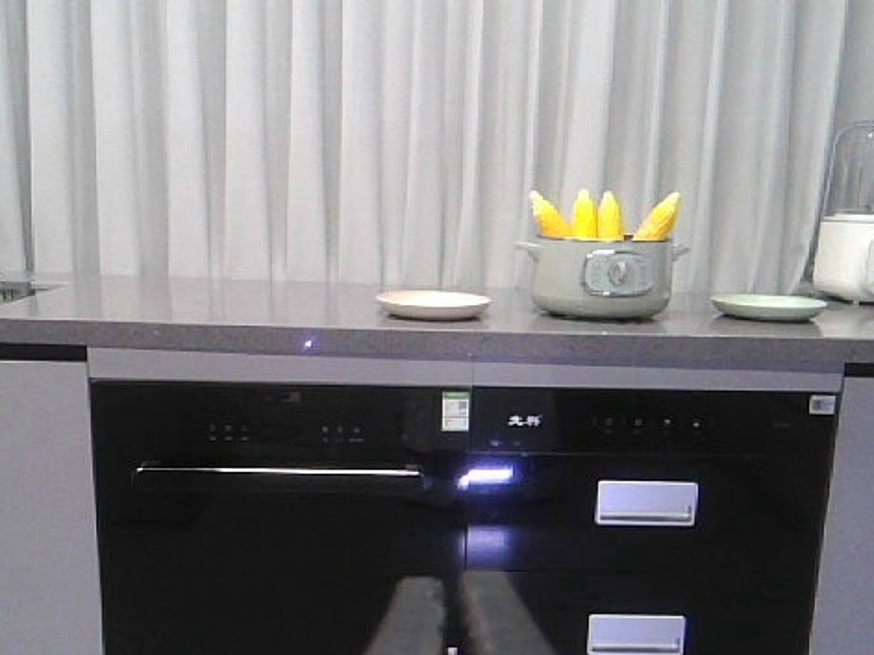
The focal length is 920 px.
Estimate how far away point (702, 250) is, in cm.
200.1
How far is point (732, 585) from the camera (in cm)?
153.2
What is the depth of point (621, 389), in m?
1.440
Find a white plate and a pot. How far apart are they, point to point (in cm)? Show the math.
White plate: pixel (408, 304), depth ≈ 159.7 cm
Pot: pixel (586, 278), depth ≈ 148.9 cm
Gap in the image plane ≈ 29.5 cm
Depth gap = 159.7 - 148.9 = 10.8 cm
Distance = √(gap in the image plane² + depth gap²) = √(29.5² + 10.8²) = 31.4 cm
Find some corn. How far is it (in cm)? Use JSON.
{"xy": [660, 222], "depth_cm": 156.7}
